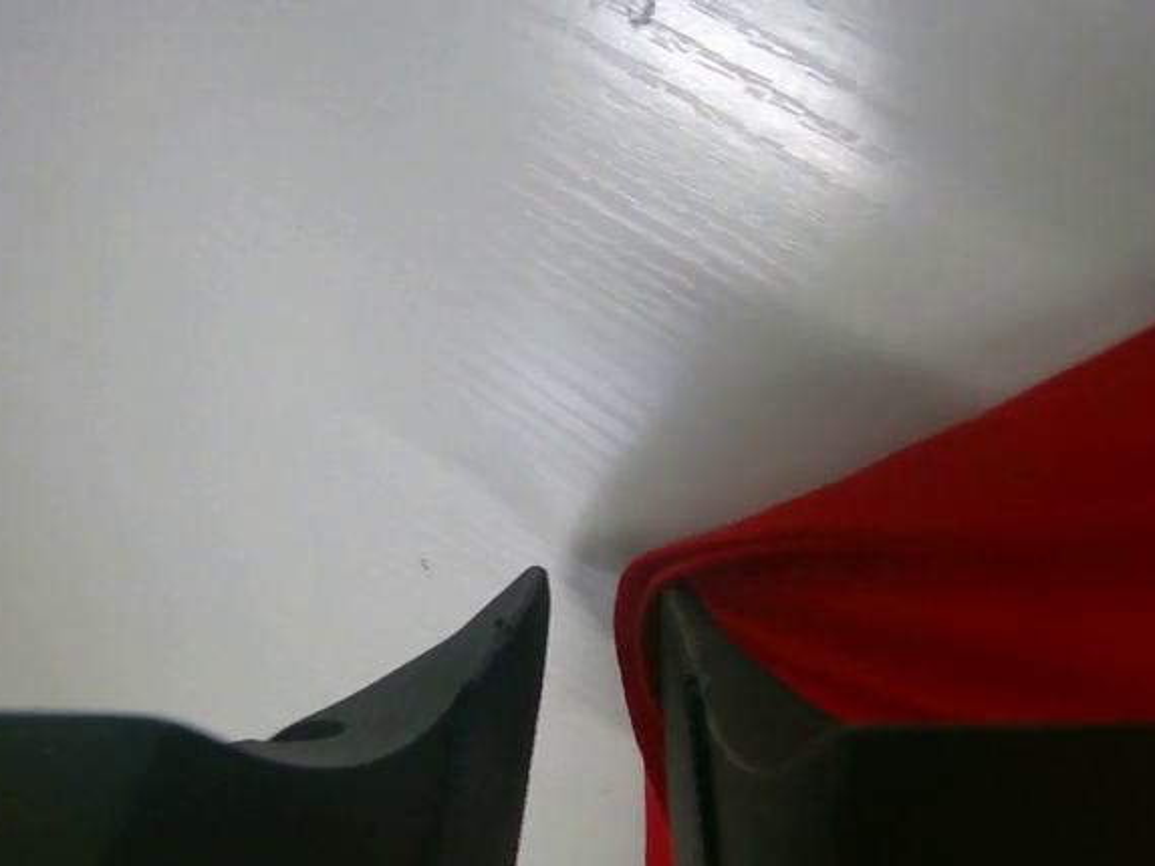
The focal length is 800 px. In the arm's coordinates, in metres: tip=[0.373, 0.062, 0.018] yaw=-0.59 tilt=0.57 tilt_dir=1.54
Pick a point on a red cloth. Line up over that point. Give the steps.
Red cloth: pixel (1063, 558)
Where the gripper would land: (611, 563)
Error right in the image ~ 0.075 m
Error up in the image ~ 0.020 m
Image right, in the arm's axes = (cos(yaw), sin(yaw)) = (cos(-0.59), sin(-0.59)) = (0.831, -0.556)
Image up, in the arm's axes = (-sin(yaw), cos(yaw)) = (0.556, 0.831)
Move = error right * image right + error up * image up = 0.075 * (0.831, -0.556) + 0.020 * (0.556, 0.831) = (0.073, -0.025) m
Target = tip + move = (0.373, 0.062) + (0.073, -0.025) = (0.446, 0.037) m
Length of the move = sqrt(0.073**2 + (-0.025)**2) = 0.077 m
Lined up already (within 0.02 m)? 0.077 >= 0.02, so no
